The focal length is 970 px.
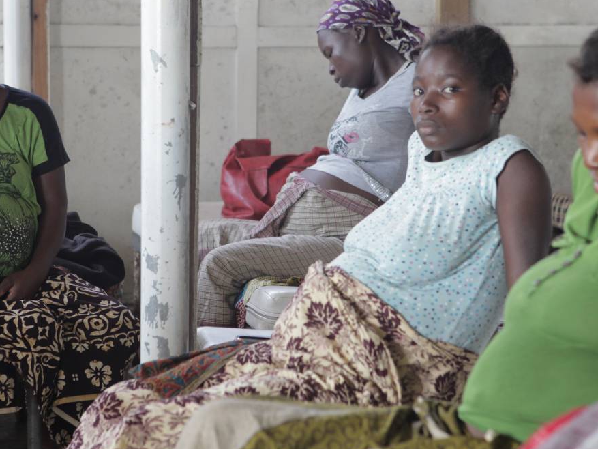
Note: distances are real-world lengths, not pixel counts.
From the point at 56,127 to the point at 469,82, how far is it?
162 centimetres

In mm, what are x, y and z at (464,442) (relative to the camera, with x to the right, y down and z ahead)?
(269, 355, 1597)

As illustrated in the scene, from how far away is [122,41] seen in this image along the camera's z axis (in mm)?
5890

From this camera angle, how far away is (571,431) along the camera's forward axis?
128 centimetres

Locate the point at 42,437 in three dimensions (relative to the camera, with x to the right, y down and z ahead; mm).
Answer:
(-862, 716, 3264)

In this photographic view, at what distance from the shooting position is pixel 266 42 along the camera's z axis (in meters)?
6.06

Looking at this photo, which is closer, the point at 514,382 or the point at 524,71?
the point at 514,382

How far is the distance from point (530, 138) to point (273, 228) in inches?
121

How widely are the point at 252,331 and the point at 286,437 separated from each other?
3.93 feet

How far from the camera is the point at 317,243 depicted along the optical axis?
3790 mm

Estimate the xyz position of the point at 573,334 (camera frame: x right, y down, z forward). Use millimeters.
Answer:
(429, 171, 1539)

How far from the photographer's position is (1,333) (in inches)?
117

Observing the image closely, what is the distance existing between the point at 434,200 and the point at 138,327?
1.43 metres

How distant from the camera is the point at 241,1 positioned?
19.7 feet

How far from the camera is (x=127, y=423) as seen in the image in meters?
1.92

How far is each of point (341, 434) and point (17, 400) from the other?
167 cm

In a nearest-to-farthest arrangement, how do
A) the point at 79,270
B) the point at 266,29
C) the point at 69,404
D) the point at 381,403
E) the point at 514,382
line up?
the point at 514,382 < the point at 381,403 < the point at 69,404 < the point at 79,270 < the point at 266,29

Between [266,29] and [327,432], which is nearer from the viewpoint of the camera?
[327,432]

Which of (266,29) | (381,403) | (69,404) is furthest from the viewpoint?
(266,29)

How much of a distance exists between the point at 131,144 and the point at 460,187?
4.19m

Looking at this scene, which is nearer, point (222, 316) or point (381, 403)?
point (381, 403)

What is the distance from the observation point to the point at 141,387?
213 cm

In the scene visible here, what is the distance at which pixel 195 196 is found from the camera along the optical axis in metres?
2.52
